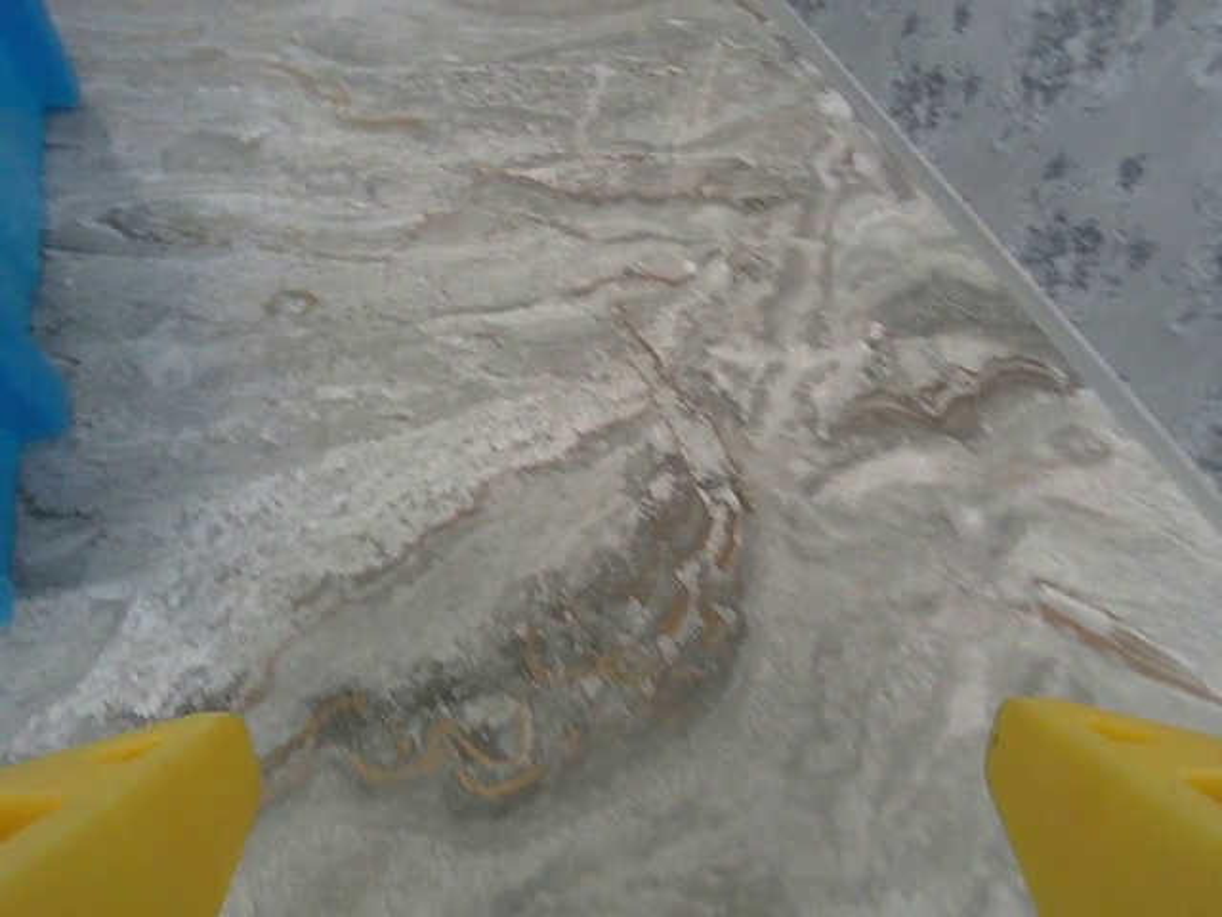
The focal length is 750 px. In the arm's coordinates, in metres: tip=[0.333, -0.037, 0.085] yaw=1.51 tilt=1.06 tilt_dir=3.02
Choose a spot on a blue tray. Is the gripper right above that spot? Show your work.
Blue tray: at (35, 71)
Going straight down, the gripper lands at: (584, 834)
Gap right in the image ≈ -0.179 m
Gap up in the image ≈ 0.214 m
Image right, in the arm's axes = (cos(yaw), sin(yaw)) = (cos(1.51), sin(1.51)) = (0.061, 0.998)
Image up, in the arm's axes = (-sin(yaw), cos(yaw)) = (-0.998, 0.061)
Move = gap right × image right + gap up × image up = -0.179 × (0.061, 0.998) + 0.214 × (-0.998, 0.061) = (-0.224, -0.166) m
Goal = tip + move = (0.333, -0.037) + (-0.224, -0.166) = (0.109, -0.203) m
Length of the move = √((-0.224)² + (-0.166)²) = 0.279 m
Lined up (within 0.02 m)? 0.279 ≥ 0.02, so no
